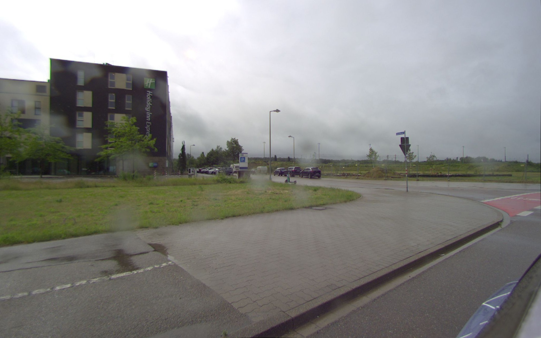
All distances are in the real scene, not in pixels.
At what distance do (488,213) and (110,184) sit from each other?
20.6 m

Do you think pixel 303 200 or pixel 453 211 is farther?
pixel 303 200

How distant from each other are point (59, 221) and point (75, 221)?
1.64ft

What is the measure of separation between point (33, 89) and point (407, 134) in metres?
60.8

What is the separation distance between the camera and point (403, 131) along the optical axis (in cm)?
1839

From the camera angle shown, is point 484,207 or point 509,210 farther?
point 484,207

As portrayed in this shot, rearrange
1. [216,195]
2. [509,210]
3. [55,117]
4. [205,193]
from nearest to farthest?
[509,210]
[216,195]
[205,193]
[55,117]

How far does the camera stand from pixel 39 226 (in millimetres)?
6310

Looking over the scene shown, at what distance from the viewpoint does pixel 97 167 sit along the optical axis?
136 feet

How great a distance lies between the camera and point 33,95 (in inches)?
1863

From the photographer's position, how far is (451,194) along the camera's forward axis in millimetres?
15787

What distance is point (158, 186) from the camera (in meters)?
19.7

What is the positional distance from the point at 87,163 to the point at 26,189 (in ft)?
94.1

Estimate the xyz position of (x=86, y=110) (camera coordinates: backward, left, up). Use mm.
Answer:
(-41138, 26589, 7849)

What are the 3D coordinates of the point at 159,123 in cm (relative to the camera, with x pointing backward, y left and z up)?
(-4434, 1700, 644)

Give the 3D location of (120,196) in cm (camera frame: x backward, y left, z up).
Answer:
(-1327, 695, -141)

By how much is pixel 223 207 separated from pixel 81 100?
42.6 metres

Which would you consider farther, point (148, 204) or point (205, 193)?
point (205, 193)

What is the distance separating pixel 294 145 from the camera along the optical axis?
179ft

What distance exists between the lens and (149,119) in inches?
1728

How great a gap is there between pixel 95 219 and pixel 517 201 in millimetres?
16956

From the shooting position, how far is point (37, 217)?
7441mm

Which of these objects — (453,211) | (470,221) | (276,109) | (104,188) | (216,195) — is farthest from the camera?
(276,109)
